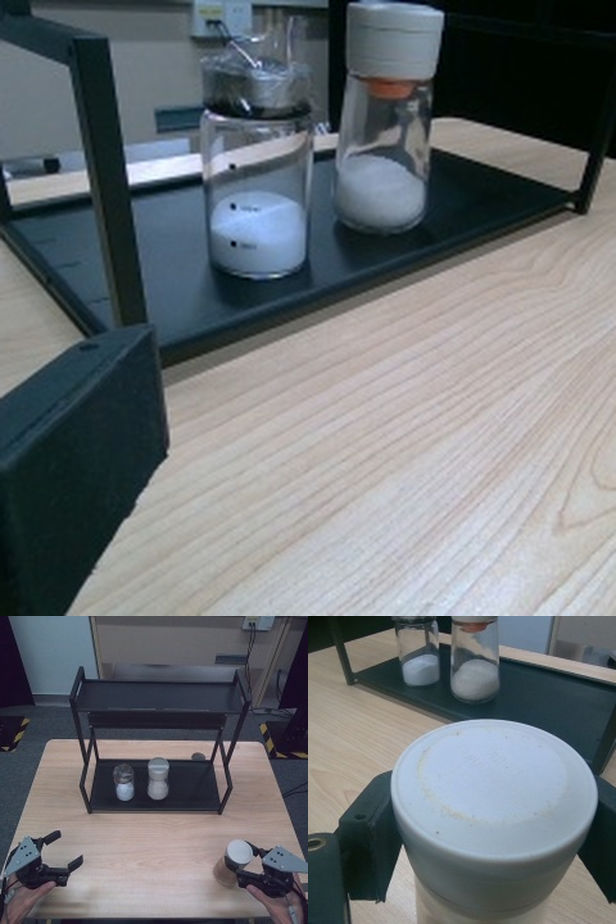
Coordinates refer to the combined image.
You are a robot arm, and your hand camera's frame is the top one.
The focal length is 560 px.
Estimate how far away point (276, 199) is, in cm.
34.7
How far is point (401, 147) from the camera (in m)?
0.41
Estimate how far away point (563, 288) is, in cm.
41.1
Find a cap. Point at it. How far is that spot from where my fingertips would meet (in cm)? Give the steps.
Where the fingertips would meet: pixel (416, 345), depth ≈ 11.4 cm
Cap: pixel (394, 42), depth ≈ 37.2 cm
Ahead = object depth - fingertip depth = 37.2 - 11.4 = 25.8 cm
Right of the fingertips ≈ 0.7 cm
Down from the fingertips ≈ -18.6 cm
Straight-line distance = sqrt(ahead^2 + right^2 + down^2) = sqrt(25.8^2 + 0.7^2 + (-18.6)^2) = 31.8 cm
